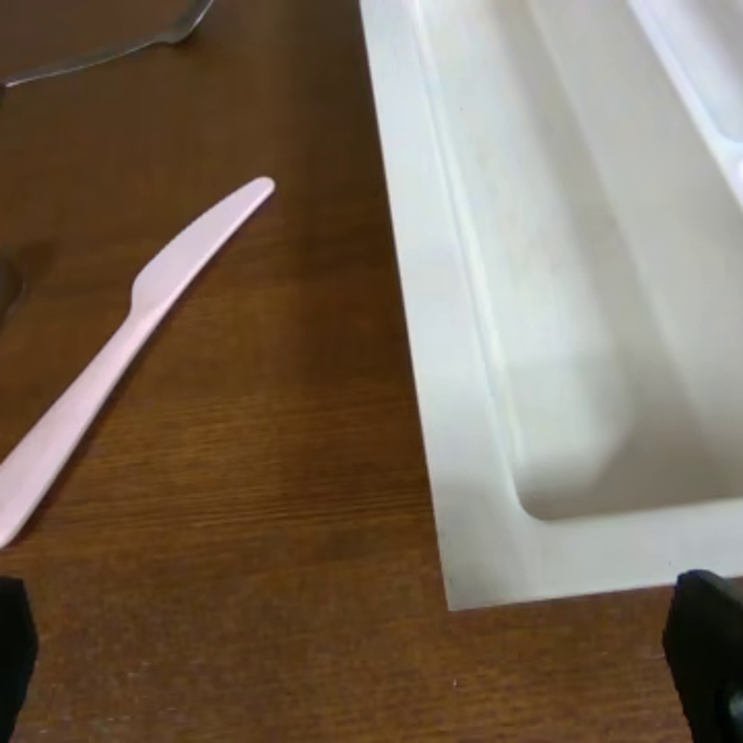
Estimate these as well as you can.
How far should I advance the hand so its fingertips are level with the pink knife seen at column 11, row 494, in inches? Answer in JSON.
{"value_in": 4.2}
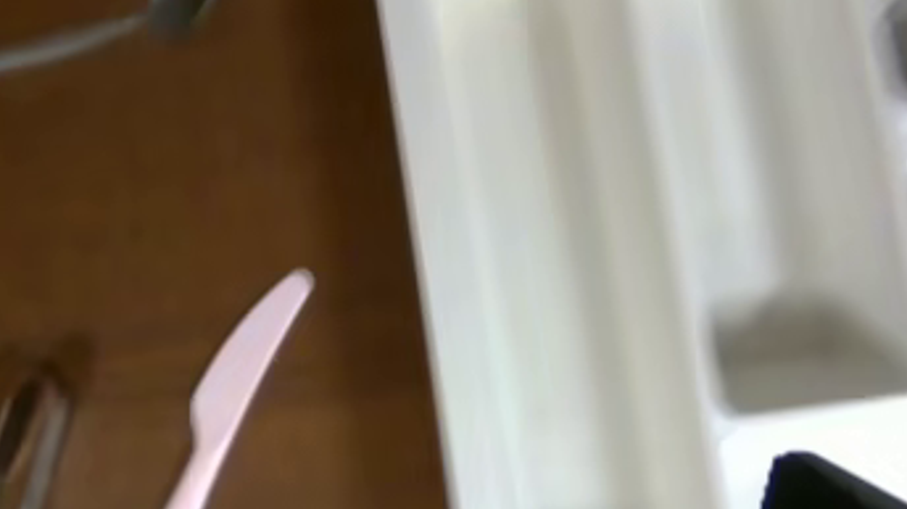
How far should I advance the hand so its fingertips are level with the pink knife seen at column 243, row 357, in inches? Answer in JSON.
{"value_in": 8.8}
